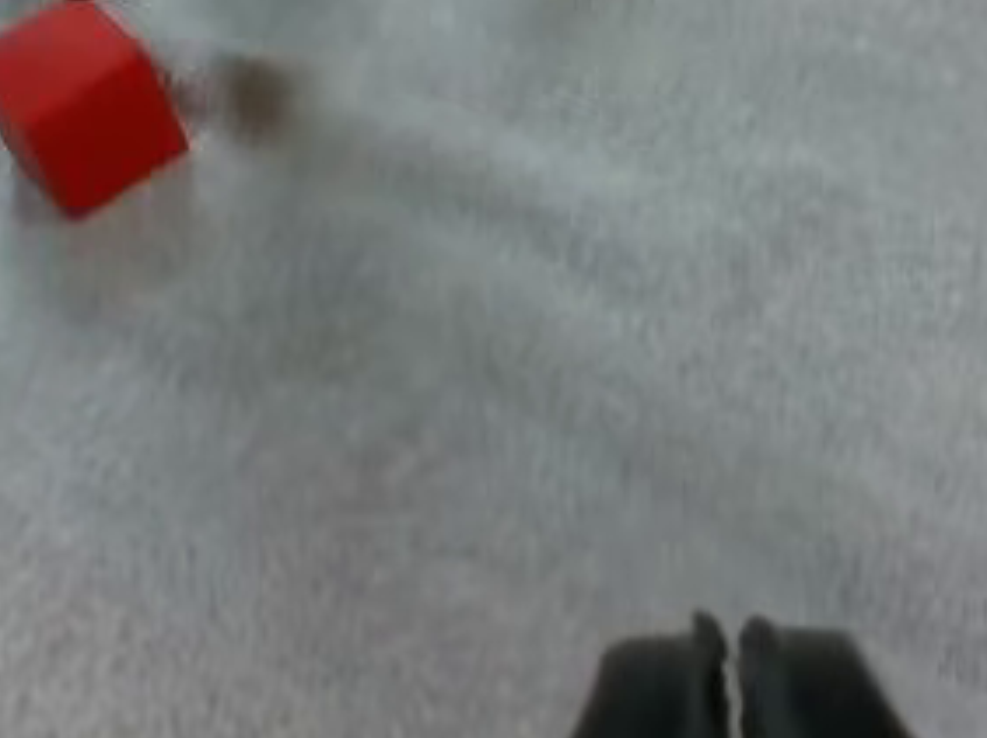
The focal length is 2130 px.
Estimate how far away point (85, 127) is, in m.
0.57
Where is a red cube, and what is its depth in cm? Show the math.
Pixel: (75, 96)
Edge pixels: (30, 19), (127, 186)
Span in pixels = √((127 - 30)² + (186 - 19)²) = 193 px
True span ≈ 5.3 cm
Distance = focal length × true span / span in pixels = 2130 × 5.3 / 193 = 58.5 cm
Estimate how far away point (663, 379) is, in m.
0.51
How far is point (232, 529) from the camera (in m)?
0.51
